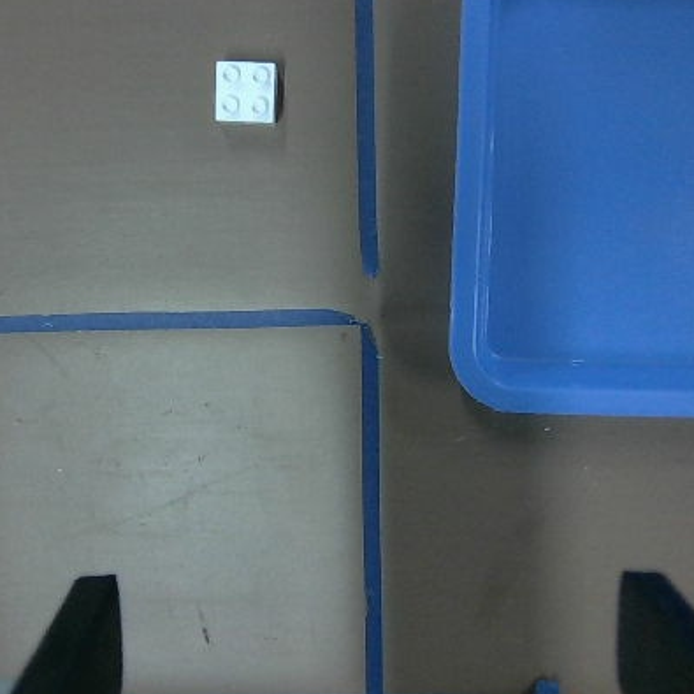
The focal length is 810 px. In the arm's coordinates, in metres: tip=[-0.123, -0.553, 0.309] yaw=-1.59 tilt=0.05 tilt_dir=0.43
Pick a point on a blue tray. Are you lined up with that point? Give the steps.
Blue tray: at (663, 199)
Where the gripper would land: (347, 350)
Offset right in the image ≈ 0.179 m
Offset up in the image ≈ 0.083 m
Image right, in the arm's axes = (cos(yaw), sin(yaw)) = (cos(-1.59), sin(-1.59)) = (-0.019, -1.000)
Image up, in the arm's axes = (-sin(yaw), cos(yaw)) = (1.000, -0.019)
Move = offset right × image right + offset up × image up = 0.179 × (-0.019, -1.000) + 0.083 × (1.000, -0.019) = (0.080, -0.181) m
New position = tip + move = (-0.123, -0.553) + (0.080, -0.181) = (-0.043, -0.734) m
Distance to move = √(0.080² + (-0.181)²) = 0.198 m
Lined up (within 0.02 m)? 0.198 ≥ 0.02, so no
